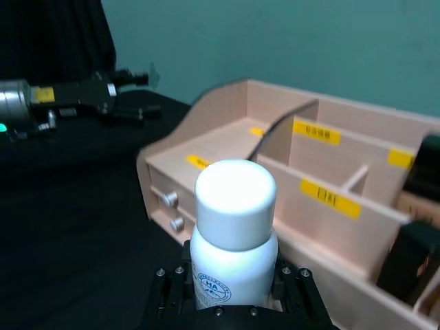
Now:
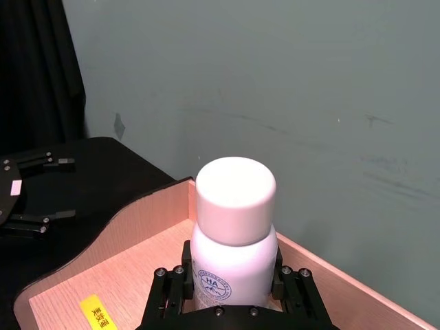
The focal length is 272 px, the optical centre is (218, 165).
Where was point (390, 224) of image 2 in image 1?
[422, 99]
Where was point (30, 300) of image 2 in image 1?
[146, 158]
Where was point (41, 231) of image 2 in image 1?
[139, 118]
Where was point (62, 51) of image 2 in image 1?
[92, 9]
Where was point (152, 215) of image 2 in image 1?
[222, 105]
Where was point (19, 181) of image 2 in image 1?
[112, 85]
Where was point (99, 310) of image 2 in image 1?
[200, 160]
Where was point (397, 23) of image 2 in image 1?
out of view
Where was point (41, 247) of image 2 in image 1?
[117, 159]
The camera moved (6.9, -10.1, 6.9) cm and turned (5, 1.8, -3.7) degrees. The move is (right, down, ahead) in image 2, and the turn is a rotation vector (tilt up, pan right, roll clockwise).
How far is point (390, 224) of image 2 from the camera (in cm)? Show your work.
Same point in image 1: (422, 99)
Lens distortion: small
Corrected for the turn = (422, 99) rotated by (-5, -1.8, 3.7) degrees = (409, 137)
Parallax in y = 137 - 224 = -87 px
Pixels from centre = 137 - 165 = -28 px
Depth = (focal length × move down - pixels from centre × move ahead) / parallax = (272 × (-10.1) - (-28) × 6.9) / (-87) = (-2747.2 - (-193.2)) / (-87) = -2554 / (-87) = 29.4 cm
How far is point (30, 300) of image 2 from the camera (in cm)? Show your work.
Same point in image 1: (146, 158)
Lens distortion: small
Corrected for the turn = (146, 158) rotated by (-5, -1.8, 3.7) degrees = (137, 177)
Parallax in y = 177 - 300 = -123 px
Pixels from centre = 177 - 165 = 12 px
Depth = (focal length × move down - pixels from centre × move ahead) / parallax = (272 × (-10.1) - 12 × 6.9) / (-123) = (-2747.2 - 82.8) / (-123) = -2830 / (-123) = 23.0 cm
